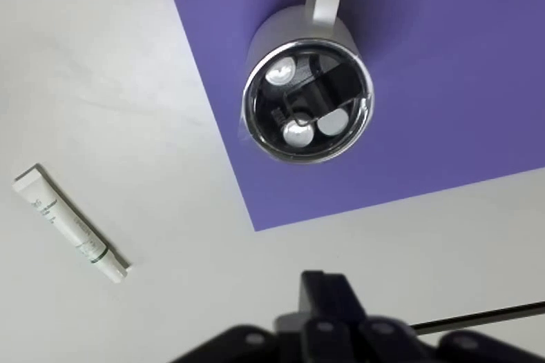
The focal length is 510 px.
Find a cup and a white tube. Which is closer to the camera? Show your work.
Cup: at (307, 97), depth ≈ 33.1 cm
White tube: at (34, 187), depth ≈ 48.2 cm
Depths: 33.1 < 48.2
Closer to the camera: cup
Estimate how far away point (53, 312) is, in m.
0.598
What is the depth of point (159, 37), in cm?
40.3
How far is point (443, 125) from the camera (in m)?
0.434
